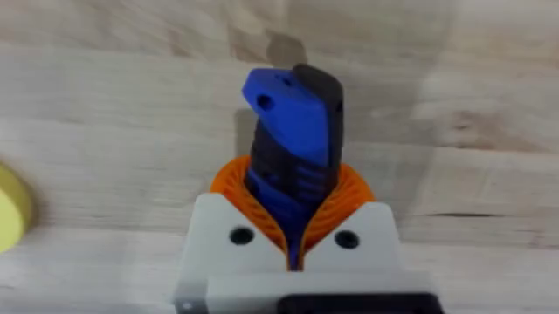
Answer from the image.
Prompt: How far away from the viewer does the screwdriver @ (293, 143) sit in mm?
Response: 143

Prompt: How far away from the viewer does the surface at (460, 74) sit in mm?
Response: 201

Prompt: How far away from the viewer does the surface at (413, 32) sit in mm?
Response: 187

